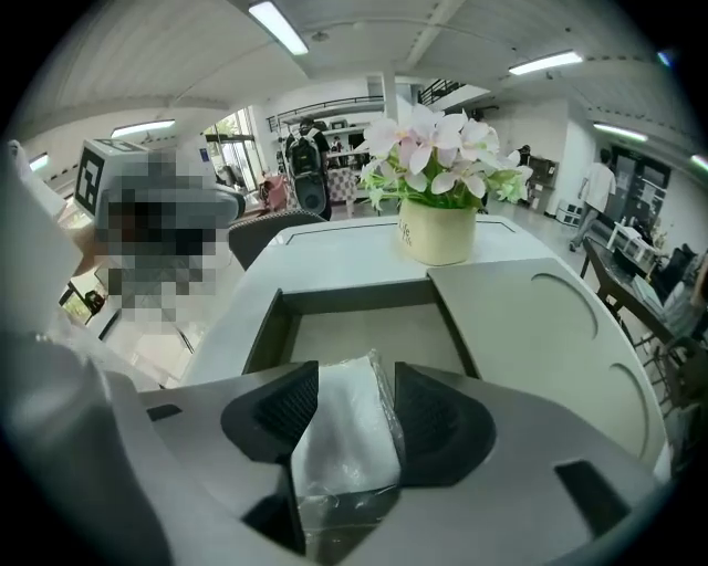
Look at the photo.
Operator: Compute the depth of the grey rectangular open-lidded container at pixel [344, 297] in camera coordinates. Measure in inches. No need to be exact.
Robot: 6 in.
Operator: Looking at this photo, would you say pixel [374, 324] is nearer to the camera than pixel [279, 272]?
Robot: Yes.
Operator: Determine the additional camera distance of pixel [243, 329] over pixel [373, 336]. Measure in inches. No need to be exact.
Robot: 1 in.
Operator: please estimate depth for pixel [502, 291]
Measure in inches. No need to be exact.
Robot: 4 in.
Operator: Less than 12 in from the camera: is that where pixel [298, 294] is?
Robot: Yes.
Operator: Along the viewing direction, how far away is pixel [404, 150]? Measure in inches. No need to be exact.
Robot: 5 in.
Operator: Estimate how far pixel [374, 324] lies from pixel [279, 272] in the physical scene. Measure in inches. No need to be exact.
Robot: 7 in.
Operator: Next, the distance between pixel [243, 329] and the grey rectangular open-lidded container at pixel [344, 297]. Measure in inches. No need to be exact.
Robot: 5 in.
